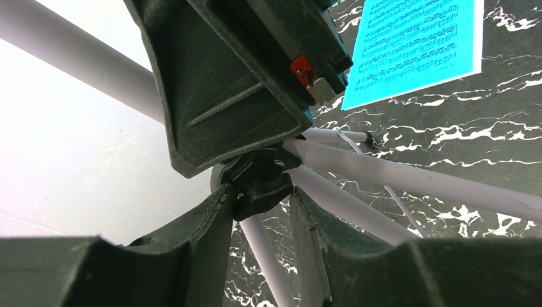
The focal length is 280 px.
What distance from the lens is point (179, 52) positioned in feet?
0.32

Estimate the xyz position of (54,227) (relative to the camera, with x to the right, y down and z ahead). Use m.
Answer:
(-0.366, 0.123, 0.472)

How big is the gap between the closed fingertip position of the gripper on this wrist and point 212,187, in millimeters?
29

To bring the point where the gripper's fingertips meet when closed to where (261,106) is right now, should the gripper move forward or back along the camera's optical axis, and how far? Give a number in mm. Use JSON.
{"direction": "back", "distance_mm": 41}

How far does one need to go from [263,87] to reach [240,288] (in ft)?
1.64

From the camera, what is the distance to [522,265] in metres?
0.03

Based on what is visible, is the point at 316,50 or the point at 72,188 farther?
the point at 72,188

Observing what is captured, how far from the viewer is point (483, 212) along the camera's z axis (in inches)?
11.00

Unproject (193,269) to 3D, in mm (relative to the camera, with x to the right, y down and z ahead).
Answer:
(-17, 27, 65)

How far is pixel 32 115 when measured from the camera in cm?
45.9

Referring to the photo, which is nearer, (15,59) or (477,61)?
(477,61)

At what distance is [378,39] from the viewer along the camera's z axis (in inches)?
20.74

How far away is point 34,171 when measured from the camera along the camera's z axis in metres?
0.46

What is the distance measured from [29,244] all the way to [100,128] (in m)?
0.55

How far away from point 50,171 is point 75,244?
0.56 metres

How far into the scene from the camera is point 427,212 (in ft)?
1.05

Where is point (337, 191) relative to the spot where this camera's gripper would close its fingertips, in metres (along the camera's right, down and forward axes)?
(0.053, 0.007, 0.044)

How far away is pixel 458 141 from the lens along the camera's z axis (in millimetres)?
329

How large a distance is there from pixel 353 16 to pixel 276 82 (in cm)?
65.0

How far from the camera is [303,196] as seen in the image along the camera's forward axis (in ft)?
0.39

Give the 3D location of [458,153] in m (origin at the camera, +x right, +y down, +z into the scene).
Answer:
(0.228, -0.004, 0.323)

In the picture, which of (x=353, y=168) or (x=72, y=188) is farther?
(x=72, y=188)

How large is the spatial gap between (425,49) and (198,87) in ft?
1.46

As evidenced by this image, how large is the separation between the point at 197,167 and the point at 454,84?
0.38 metres

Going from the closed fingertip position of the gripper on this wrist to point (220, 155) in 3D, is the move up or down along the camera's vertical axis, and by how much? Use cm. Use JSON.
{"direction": "up", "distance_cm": 1.8}

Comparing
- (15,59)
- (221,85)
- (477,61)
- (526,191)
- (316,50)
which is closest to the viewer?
(316,50)

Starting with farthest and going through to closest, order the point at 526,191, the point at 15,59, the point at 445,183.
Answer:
the point at 15,59, the point at 526,191, the point at 445,183
